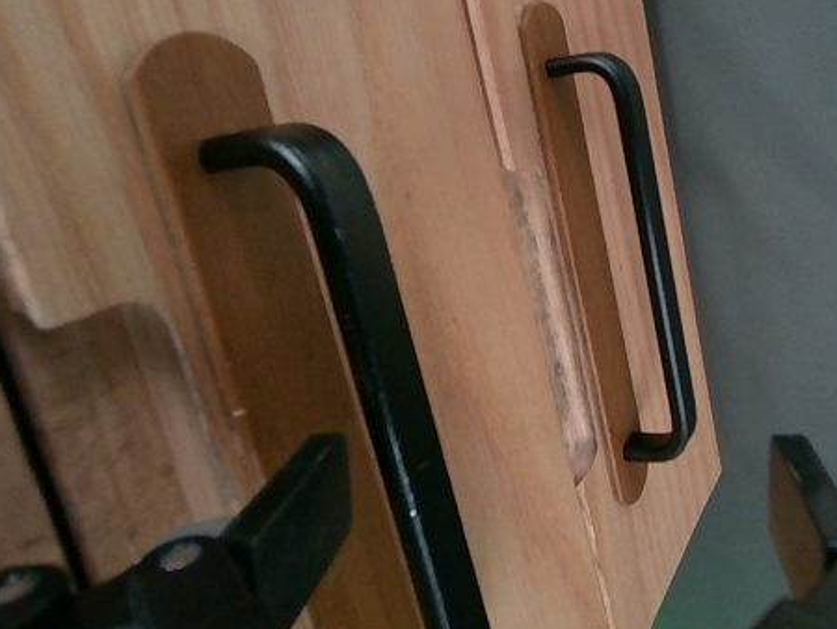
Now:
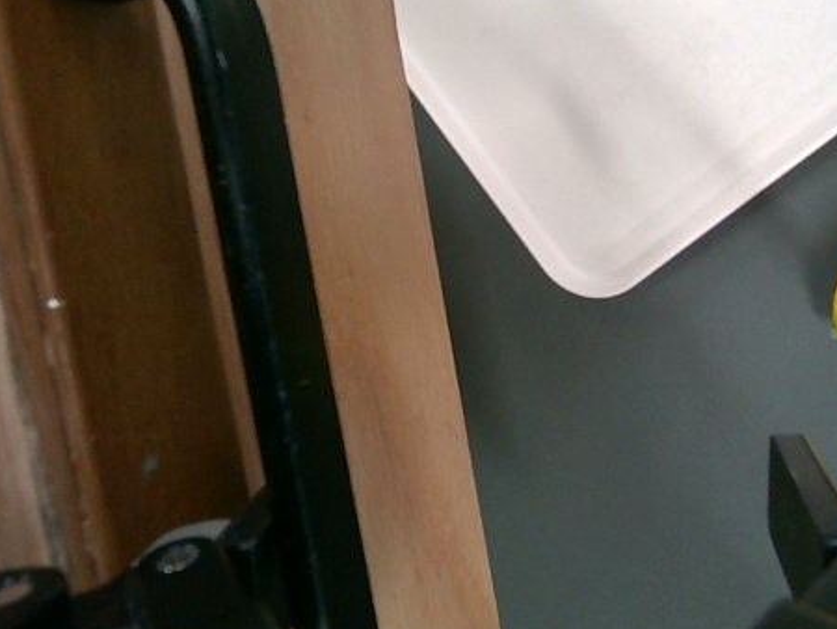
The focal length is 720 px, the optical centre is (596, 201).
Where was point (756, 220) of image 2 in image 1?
out of view
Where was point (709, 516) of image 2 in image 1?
out of view
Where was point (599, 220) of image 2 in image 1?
out of view
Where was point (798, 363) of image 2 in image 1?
out of view
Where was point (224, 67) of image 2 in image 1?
moved
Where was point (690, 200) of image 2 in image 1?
out of view
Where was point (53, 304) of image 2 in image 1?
moved
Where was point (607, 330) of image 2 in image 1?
out of view
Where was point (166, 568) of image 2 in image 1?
on the gripper
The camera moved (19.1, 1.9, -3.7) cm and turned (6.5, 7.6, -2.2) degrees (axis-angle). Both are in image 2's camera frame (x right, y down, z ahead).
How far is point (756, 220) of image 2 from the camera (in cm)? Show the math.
Same point in image 1: out of view, so can't triangulate
Depth ≈ 34.8 cm
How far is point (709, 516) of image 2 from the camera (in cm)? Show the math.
Same point in image 1: out of view, so can't triangulate
Depth ≈ 37.9 cm
